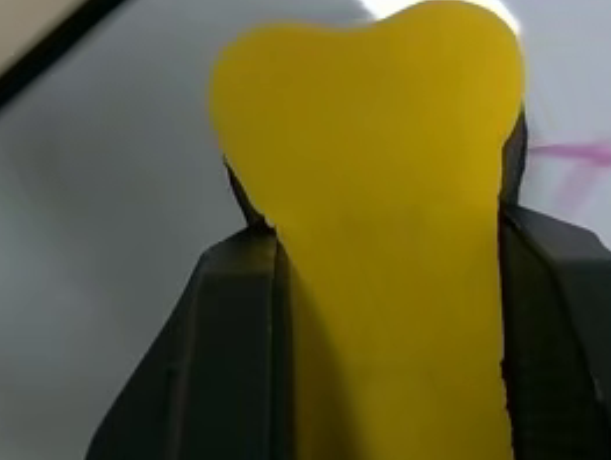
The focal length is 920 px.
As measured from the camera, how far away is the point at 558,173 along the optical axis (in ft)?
0.375

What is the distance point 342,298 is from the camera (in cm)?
9.2

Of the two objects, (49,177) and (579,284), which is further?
(49,177)

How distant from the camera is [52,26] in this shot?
128 millimetres

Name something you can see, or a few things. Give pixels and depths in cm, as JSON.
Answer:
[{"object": "eraser", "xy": [375, 310], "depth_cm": 9.1}]

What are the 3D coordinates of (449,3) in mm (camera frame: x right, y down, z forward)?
(16, -25, 99)

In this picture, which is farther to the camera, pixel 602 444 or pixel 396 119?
pixel 396 119

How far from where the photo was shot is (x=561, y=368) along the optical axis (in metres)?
0.075

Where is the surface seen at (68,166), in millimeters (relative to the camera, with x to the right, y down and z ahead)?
(-32, -9, 125)

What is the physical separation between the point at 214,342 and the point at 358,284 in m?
0.022

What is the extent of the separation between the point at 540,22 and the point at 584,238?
41 millimetres

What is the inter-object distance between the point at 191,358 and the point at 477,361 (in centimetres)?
3.1

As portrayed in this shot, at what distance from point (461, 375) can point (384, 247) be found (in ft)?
0.047

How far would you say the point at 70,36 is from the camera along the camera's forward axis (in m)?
0.127

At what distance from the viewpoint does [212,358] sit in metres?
0.073

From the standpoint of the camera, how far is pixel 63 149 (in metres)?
0.125

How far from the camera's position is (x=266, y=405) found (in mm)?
67
